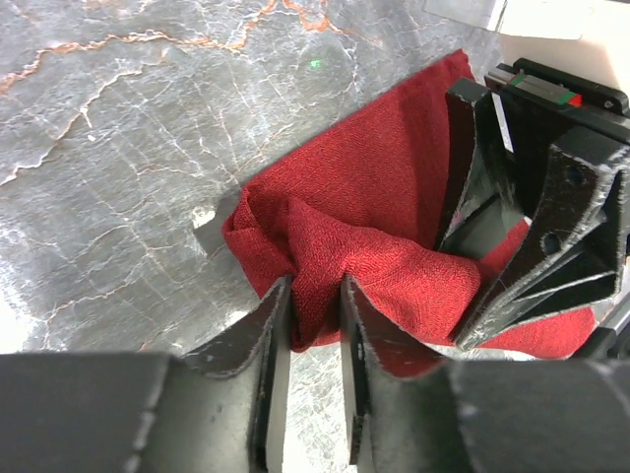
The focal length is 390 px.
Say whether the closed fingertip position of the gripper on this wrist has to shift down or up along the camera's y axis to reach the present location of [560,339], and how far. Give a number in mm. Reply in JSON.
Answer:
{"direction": "down", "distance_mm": 46}

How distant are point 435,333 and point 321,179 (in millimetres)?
93

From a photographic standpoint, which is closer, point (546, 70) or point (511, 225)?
point (546, 70)

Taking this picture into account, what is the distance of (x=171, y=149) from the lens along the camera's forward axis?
0.500ft

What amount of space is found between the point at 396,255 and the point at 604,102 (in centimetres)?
9.3

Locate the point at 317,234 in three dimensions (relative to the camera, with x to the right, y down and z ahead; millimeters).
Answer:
(-1, -2, 154)

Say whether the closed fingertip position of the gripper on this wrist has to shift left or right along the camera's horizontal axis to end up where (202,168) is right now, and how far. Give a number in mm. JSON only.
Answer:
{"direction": "left", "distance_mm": 47}

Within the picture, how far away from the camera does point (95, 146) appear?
138 millimetres

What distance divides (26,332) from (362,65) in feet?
0.621

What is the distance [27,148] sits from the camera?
127 millimetres

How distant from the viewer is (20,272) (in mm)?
127

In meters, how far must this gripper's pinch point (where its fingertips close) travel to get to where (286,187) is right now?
0.053

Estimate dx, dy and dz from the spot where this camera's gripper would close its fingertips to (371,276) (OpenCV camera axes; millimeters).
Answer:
(23, -3, 12)

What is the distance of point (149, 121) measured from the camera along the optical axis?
147 millimetres

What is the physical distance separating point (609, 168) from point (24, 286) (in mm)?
193

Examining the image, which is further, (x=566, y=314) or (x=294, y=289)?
(x=566, y=314)

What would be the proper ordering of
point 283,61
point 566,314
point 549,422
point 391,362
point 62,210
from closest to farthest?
point 549,422
point 391,362
point 62,210
point 283,61
point 566,314

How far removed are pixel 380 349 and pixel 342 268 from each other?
71 millimetres

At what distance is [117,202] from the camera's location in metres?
0.143

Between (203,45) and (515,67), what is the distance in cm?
13.0

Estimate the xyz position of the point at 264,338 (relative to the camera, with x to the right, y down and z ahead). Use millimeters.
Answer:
(-13, 23, 88)

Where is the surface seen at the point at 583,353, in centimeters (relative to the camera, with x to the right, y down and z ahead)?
(25.7, 11.3, 37.3)

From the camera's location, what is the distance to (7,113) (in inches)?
4.88

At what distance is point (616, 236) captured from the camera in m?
0.149

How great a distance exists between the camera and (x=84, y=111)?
136 mm

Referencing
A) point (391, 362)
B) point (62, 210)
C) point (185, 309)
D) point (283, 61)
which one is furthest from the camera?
point (283, 61)

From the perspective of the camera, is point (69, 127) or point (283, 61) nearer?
point (69, 127)
